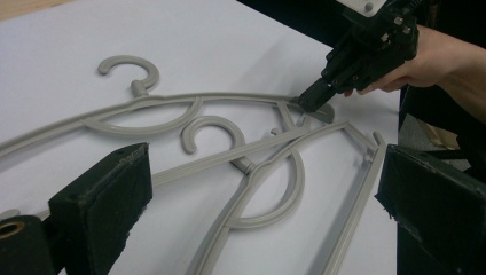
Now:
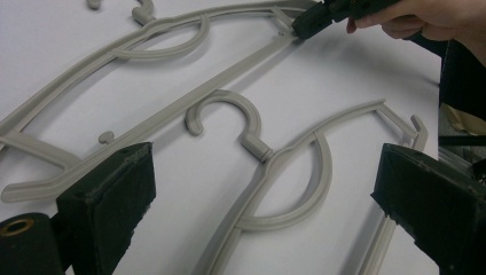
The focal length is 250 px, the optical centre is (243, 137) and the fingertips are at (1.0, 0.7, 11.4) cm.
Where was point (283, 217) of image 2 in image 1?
[265, 217]
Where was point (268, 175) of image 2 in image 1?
[251, 184]
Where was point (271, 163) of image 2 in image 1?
[253, 174]
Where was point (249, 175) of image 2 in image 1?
[235, 185]
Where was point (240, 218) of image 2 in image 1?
[228, 219]
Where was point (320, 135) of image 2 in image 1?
[294, 151]
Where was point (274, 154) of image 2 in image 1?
[256, 166]
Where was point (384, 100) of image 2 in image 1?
[349, 120]
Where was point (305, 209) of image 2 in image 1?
[283, 209]
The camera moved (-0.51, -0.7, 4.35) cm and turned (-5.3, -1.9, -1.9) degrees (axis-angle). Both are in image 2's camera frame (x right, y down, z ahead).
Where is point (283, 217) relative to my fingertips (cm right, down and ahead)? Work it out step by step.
In image 1: (265, 217)
Lens distortion: small
Corrected for the turn = (265, 217) rotated by (5.3, 1.9, 1.9) degrees = (271, 193)
Shift in y = 193 - 217 = -24 px
Pixels from centre = 193 - 137 = 56 px
Depth = (focal length * move down - pixels from centre * move ahead) / shift = (250 * (-0.7) - 56 * 4.35) / (-24) = (-175 - 243.6) / (-24) = -418.6 / (-24) = 17.4 cm
Right of the camera = (x - centre x) * depth / focal length = (283 - 243) * 17.4 / 250 = 2.8 cm
Down from the camera = (y - centre y) * depth / focal length = (217 - 137) * 17.4 / 250 = 5.6 cm
Offset = (right, down, depth) - fingertips = (2.8, 5.6, 17.4) - (1.0, 0.7, 11.4) = (1.8, 4.9, 6.0) cm
Between the fingers? no
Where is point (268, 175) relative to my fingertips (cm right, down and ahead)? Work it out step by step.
In image 1: (251, 184)
Lens distortion: small
Corrected for the turn = (251, 184) rotated by (5.3, 1.9, 1.9) degrees = (258, 161)
Shift in y = 161 - 175 = -14 px
Pixels from centre = 161 - 137 = 24 px
Depth = (focal length * move down - pixels from centre * move ahead) / shift = (250 * (-0.7) - 24 * 4.35) / (-14) = (-175 - 104.4) / (-14) = -279.4 / (-14) = 20.0 cm
Right of the camera = (x - centre x) * depth / focal length = (268 - 243) * 20.0 / 250 = 2.0 cm
Down from the camera = (y - centre y) * depth / focal length = (175 - 137) * 20.0 / 250 = 3.0 cm
Offset = (right, down, depth) - fingertips = (2.0, 3.0, 20.0) - (1.0, 0.7, 11.4) = (1.0, 2.3, 8.6) cm
Between the fingers? no
